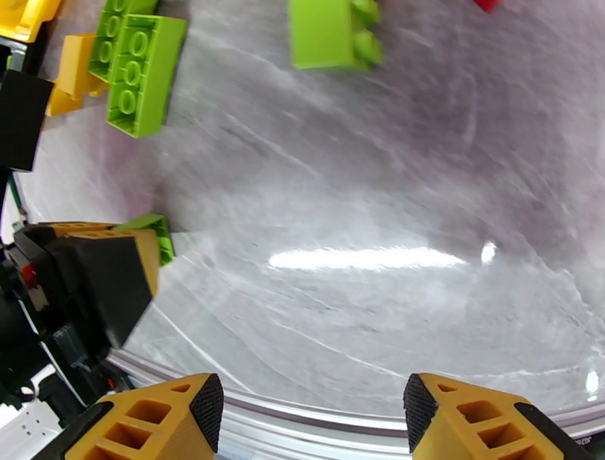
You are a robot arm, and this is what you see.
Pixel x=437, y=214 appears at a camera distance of 123 millimetres.
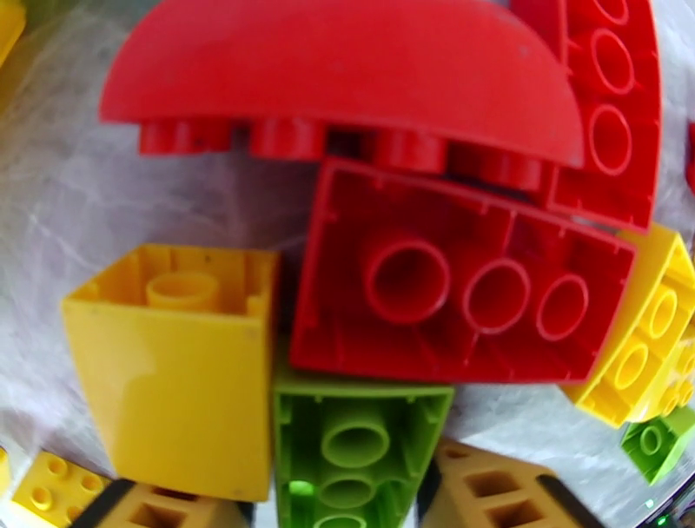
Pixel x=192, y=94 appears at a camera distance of 34 millimetres.
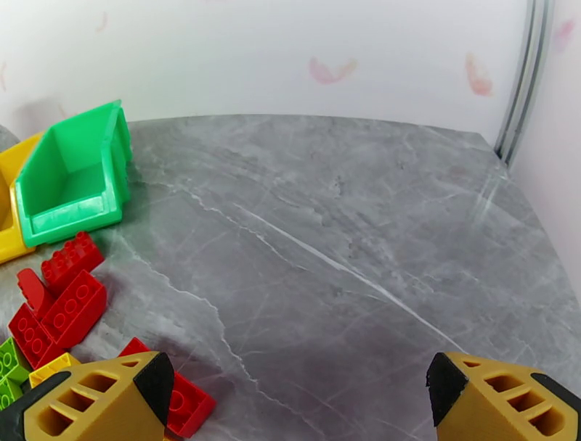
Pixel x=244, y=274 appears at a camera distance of 231 millimetres.
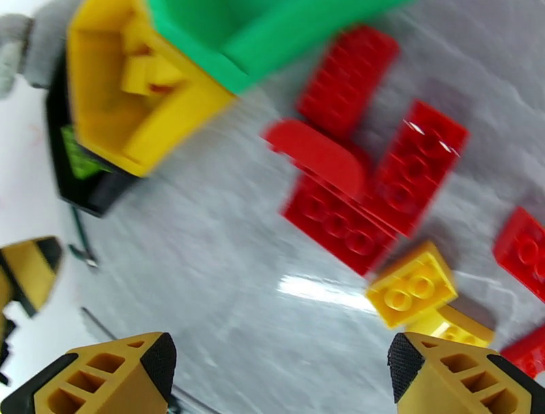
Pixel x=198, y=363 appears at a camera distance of 313 millimetres.
